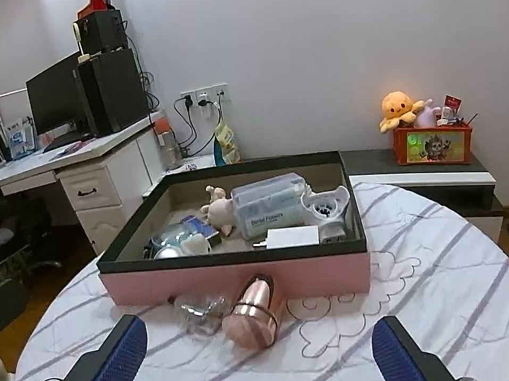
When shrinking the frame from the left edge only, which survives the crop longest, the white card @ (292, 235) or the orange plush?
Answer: the orange plush
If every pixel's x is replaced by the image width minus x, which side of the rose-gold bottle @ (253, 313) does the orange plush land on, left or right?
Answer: left
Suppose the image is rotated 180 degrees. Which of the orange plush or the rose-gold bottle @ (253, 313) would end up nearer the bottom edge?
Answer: the orange plush
